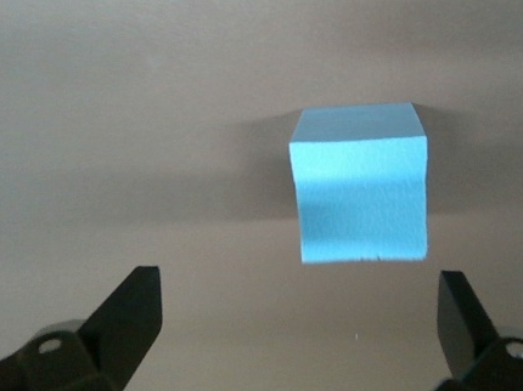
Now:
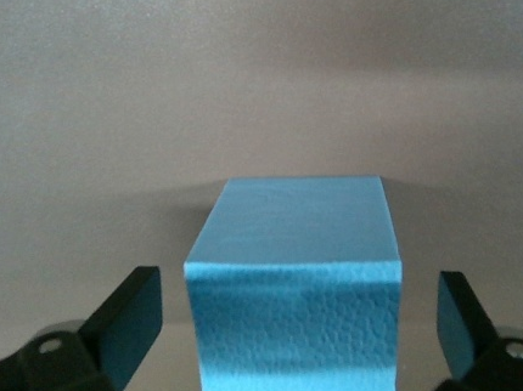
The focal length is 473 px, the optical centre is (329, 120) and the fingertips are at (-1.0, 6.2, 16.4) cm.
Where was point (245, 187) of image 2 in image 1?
[316, 112]
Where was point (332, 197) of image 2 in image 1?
[378, 114]
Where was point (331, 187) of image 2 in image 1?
[377, 109]
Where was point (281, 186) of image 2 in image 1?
[342, 111]
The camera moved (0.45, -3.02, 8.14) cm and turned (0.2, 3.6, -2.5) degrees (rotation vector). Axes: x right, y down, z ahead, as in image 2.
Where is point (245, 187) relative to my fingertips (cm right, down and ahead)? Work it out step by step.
Same point in image 1: (316, 112)
Lens distortion: small
With the camera's turn undone = (316, 112) rotated by (-0.2, -3.6, 2.5) degrees = (287, 112)
Parallax in y = 112 − 187 = -75 px
Pixels from centre = 112 − 120 = -8 px
Depth = (focal length × move down − pixels from centre × move ahead) ÷ parallax = (473 × (-3.02) − (-8) × 8.14) ÷ (-75) = (-1428.46 − (-65.12)) ÷ (-75) = -1363.34 ÷ (-75) = 18.2 cm
Right of the camera = (x − centre x) × depth ÷ focal length = (245 − 329) × 18.2 ÷ 473 = -3.2 cm
Down from the camera = (y − centre y) × depth ÷ focal length = (187 − 120) × 18.2 ÷ 473 = 2.6 cm
From the fingertips = (right, down, depth) − fingertips = (-3.2, 2.6, 18.2) − (-1.0, 6.2, 16.4) = (-2.2, -3.6, 1.8) cm
Between the fingers? no
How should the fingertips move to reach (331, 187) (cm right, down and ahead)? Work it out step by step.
Same point in image 1: (377, 109)
Lens distortion: small
With the camera's turn undone = (377, 109) rotated by (-0.2, -3.6, 2.5) degrees = (348, 112)
Parallax in y = 112 − 187 = -75 px
Pixels from centre = 112 − 120 = -8 px
Depth = (focal length × move down − pixels from centre × move ahead) ÷ parallax = (473 × (-3.02) − (-8) × 8.14) ÷ (-75) = (-1428.46 − (-65.12)) ÷ (-75) = -1363.34 ÷ (-75) = 18.2 cm
Right of the camera = (x − centre x) × depth ÷ focal length = (331 − 329) × 18.2 ÷ 473 = 0.1 cm
Down from the camera = (y − centre y) × depth ÷ focal length = (187 − 120) × 18.2 ÷ 473 = 2.6 cm
From the fingertips = (right, down, depth) − fingertips = (0.1, 2.6, 18.2) − (-1.0, 6.2, 16.4) = (1.1, -3.6, 1.8) cm
Between the fingers? no
